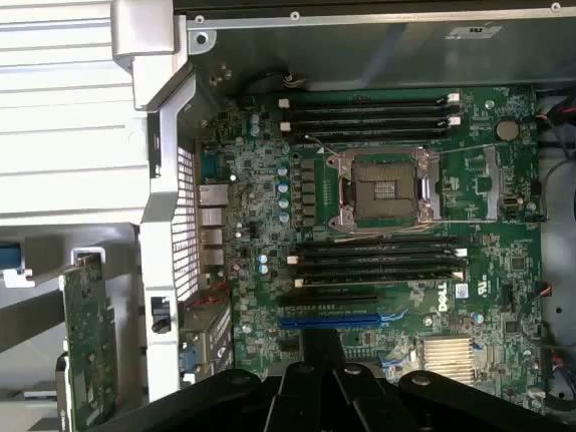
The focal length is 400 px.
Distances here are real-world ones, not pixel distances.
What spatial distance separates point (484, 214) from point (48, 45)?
44.0cm

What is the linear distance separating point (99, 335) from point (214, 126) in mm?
206

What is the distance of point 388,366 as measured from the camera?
356 mm

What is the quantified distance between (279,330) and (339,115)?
0.200m

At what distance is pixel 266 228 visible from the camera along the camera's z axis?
0.356 metres

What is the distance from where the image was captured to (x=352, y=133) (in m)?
0.354

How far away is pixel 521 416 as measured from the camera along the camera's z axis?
85 mm

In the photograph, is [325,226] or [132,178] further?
[132,178]

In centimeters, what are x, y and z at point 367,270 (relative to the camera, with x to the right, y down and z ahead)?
(7.1, 4.9, 35.3)

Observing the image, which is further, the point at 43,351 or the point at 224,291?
the point at 43,351

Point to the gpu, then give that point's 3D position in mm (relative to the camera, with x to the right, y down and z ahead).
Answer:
(87, 342), at (-162, 103, 317)

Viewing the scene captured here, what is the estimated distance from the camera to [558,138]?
1.183 ft

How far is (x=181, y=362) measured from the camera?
21.0 centimetres

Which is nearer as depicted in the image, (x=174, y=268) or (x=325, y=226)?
(x=174, y=268)

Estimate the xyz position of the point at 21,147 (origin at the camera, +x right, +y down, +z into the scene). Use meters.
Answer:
(-0.259, -0.066, 0.382)

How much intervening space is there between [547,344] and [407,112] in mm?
248

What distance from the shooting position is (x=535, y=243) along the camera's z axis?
1.165ft

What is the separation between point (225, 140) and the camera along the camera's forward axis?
0.356m
